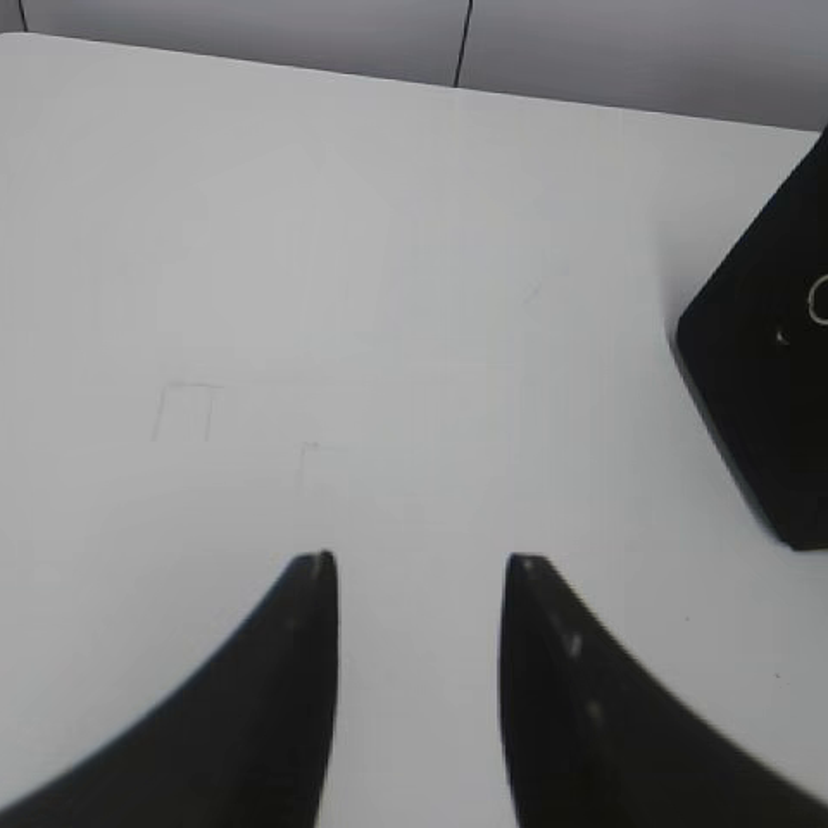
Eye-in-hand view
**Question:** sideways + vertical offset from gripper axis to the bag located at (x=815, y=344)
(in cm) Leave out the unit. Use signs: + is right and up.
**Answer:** (+18.2, -4.4)

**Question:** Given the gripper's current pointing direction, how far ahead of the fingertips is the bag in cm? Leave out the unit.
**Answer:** 27.2

